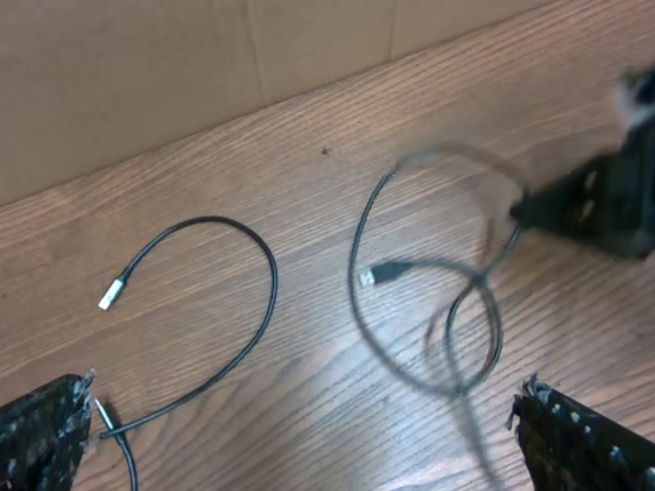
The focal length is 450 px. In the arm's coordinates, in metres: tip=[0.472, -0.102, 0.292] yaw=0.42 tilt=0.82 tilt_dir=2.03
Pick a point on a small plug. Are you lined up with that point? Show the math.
Small plug: pixel (115, 288)
Where the gripper would land if lowered vertically: (322, 412)
Gap right in the image ≈ -0.193 m
Gap up in the image ≈ 0.107 m
Image right, in the arm's axes = (cos(yaw), sin(yaw)) = (cos(0.42), sin(0.42)) = (0.913, 0.408)
Image up, in the arm's axes = (-sin(yaw), cos(yaw)) = (-0.408, 0.913)
Move = gap right · image right + gap up · image up = -0.193 · (0.913, 0.408) + 0.107 · (-0.408, 0.913) = (-0.220, 0.019) m
Goal = tip + move = (0.472, -0.102) + (-0.220, 0.019) = (0.252, -0.083) m
Distance to move = √((-0.220)² + 0.019²) = 0.221 m
Lined up (within 0.02 m)? 0.221 ≥ 0.02, so no
